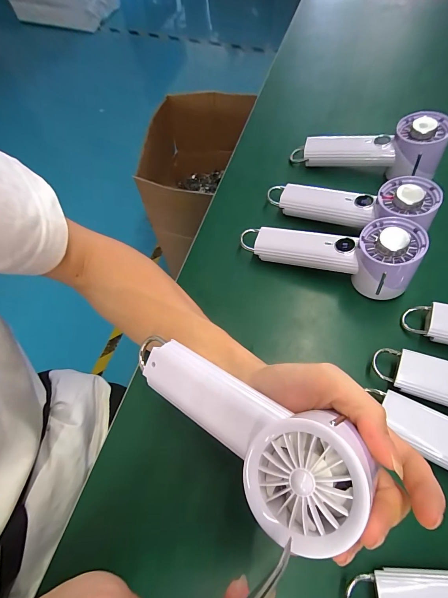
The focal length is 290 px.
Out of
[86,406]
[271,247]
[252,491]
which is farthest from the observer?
[86,406]

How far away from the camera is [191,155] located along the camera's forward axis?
128.3 cm

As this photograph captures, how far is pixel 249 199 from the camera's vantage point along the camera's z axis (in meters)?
0.447

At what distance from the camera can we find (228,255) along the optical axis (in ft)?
1.259

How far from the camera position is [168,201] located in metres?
0.912

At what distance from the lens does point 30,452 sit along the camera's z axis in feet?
0.964

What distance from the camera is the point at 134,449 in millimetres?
279

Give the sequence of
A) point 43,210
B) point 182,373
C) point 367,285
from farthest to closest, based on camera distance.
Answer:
1. point 367,285
2. point 43,210
3. point 182,373

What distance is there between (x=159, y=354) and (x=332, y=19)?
840 millimetres

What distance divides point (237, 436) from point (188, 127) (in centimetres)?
126.3

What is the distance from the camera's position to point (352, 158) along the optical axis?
415mm

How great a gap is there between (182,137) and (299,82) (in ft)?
2.445

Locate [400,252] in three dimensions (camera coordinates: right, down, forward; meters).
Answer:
(0.175, -0.043, 0.277)

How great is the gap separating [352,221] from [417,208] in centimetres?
6.8

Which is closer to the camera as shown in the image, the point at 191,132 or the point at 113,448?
the point at 113,448

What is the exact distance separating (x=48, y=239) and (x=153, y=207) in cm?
73.3

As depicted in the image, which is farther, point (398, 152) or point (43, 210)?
point (398, 152)

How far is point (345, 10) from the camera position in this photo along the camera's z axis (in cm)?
70.8

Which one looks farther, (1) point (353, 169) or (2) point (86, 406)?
(1) point (353, 169)

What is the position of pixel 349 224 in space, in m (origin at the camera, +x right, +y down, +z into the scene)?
(0.157, -0.086, 0.357)

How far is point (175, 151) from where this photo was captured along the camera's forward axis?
127.9 cm

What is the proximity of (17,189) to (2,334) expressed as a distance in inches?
5.10

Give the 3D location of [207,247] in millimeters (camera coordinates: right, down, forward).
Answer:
(-17, -62, 396)
